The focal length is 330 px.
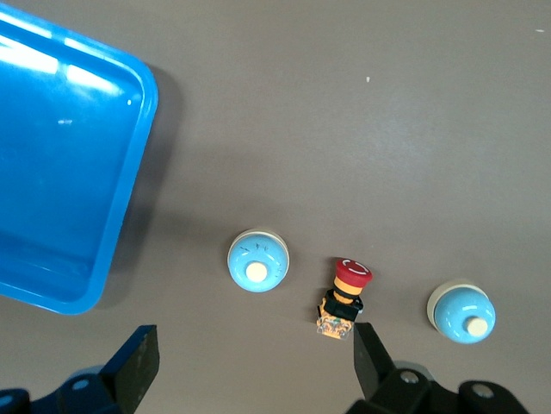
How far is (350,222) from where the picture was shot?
13.77 inches

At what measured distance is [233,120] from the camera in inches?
13.02

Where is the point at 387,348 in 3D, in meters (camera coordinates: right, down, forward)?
(0.126, 0.159, 0.378)

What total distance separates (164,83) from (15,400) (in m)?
0.291

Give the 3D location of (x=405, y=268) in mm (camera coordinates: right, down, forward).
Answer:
(138, 65, 360)

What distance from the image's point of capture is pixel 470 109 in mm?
328

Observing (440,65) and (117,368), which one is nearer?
(117,368)

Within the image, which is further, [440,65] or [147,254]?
[147,254]

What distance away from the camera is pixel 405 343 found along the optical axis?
37.7 centimetres

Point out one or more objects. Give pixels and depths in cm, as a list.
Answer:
- red button switch [346,293]: 33.3 cm

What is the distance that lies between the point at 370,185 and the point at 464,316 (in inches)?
6.35

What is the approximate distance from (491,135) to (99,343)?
0.478 m

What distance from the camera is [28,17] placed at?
0.283 metres

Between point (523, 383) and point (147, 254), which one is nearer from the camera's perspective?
point (147, 254)

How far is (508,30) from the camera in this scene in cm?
31.4

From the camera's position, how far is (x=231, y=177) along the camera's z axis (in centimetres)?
34.1

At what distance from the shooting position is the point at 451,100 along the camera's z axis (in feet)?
1.070

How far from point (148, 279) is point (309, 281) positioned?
17.6 cm
